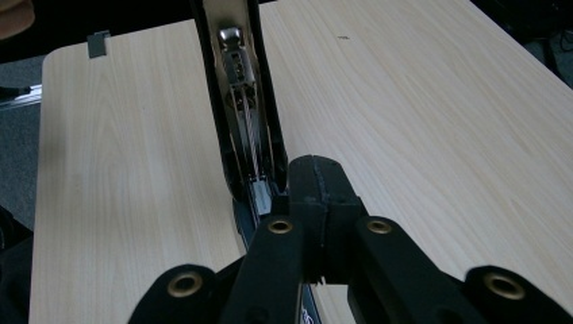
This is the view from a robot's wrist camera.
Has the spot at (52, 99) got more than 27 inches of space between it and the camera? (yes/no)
No
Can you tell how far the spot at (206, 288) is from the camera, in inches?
2.2 inches
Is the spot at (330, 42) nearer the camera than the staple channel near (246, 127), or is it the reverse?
The staple channel near (246, 127)
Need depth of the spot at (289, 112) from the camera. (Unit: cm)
33.2 centimeters
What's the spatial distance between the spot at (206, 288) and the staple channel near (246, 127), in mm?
141 millimeters
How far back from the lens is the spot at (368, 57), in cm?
37.8 centimeters
